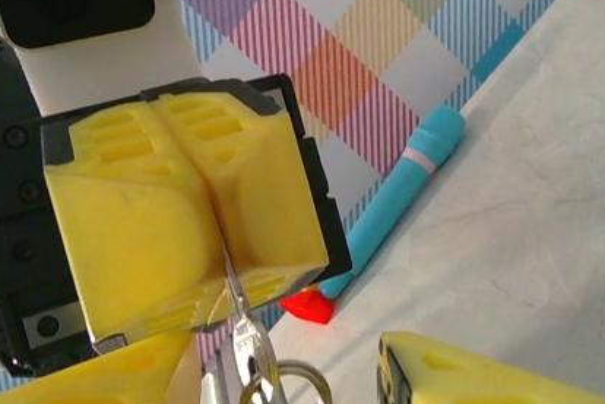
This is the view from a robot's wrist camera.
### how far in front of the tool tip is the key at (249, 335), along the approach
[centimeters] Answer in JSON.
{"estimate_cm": 0.6}

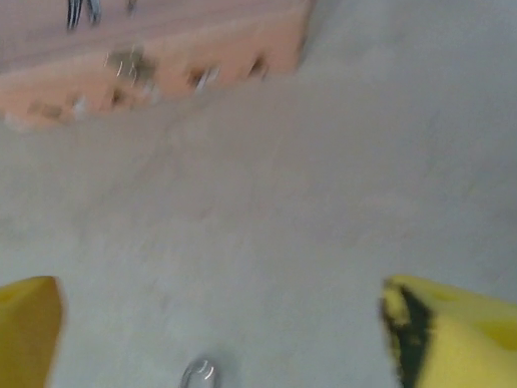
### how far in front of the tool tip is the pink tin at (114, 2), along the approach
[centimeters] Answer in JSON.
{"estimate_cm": 18.6}

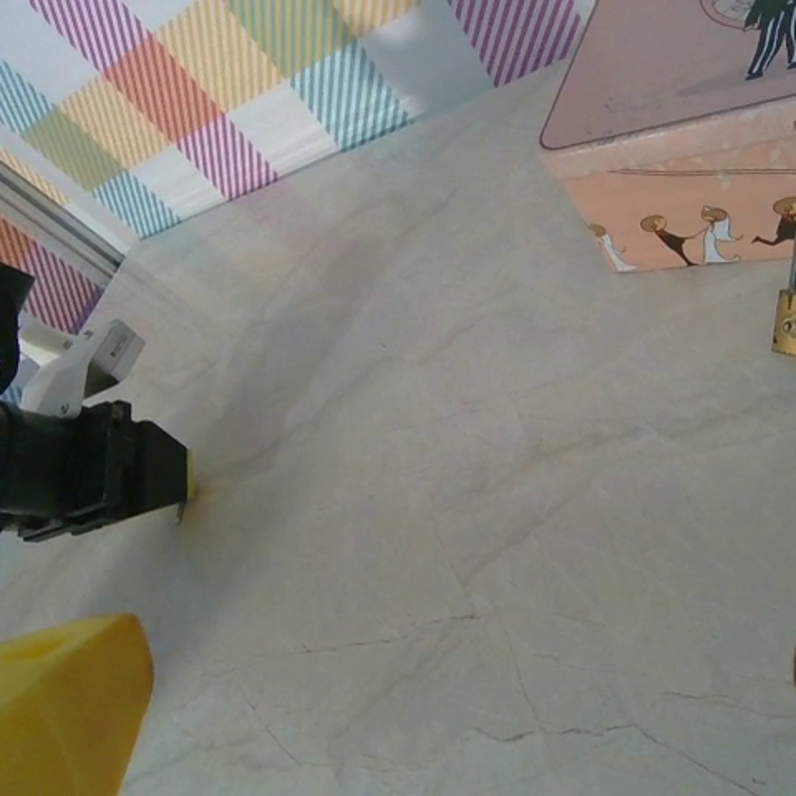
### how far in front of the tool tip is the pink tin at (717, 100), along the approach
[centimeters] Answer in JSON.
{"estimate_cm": 21.1}

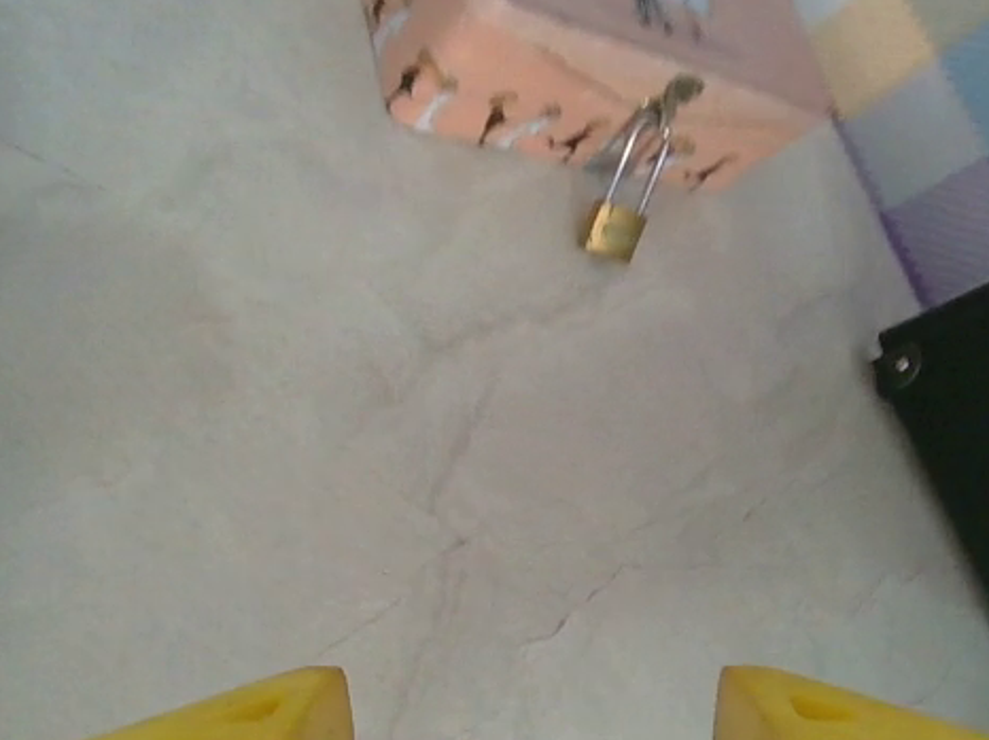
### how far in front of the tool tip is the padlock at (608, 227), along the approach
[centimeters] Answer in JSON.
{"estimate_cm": 34.5}

